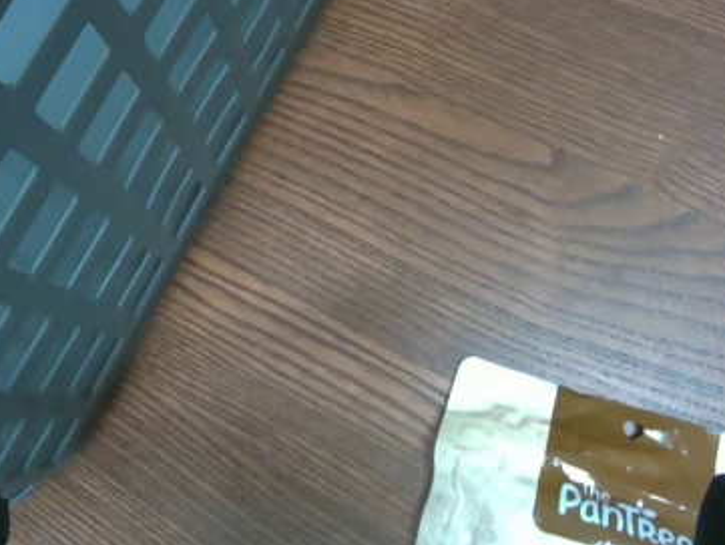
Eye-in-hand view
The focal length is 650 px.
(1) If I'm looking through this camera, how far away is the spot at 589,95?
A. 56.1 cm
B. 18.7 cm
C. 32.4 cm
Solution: C.
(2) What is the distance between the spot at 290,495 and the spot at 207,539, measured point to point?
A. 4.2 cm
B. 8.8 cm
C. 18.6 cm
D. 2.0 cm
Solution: A.
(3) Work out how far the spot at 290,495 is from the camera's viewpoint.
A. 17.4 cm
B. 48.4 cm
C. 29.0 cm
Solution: C.
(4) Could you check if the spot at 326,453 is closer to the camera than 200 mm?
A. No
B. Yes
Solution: A.
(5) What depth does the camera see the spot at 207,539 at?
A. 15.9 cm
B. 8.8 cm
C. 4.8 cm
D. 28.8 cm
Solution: D.
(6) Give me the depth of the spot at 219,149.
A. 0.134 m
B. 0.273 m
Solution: B.
